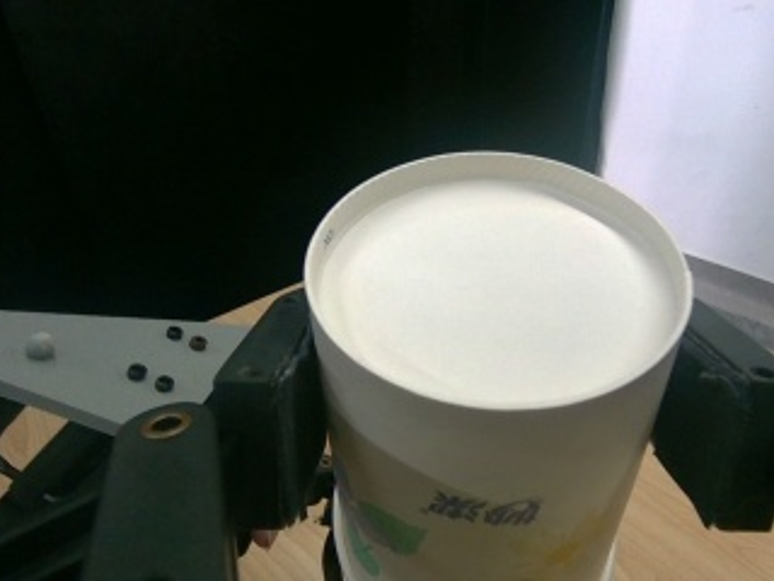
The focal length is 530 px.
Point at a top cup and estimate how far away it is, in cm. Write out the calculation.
Pixel: (501, 364)
Endpoints: (322, 366), (671, 366)
Span in pixels = 671 - 322 = 349 px
Physical span ≈ 4.6 cm
Depth = focal length × physical span / span in pixels = 530 × 4.6 / 349 = 7.0 cm
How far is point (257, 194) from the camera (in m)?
1.238
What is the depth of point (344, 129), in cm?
132.5
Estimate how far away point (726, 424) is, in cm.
7.2
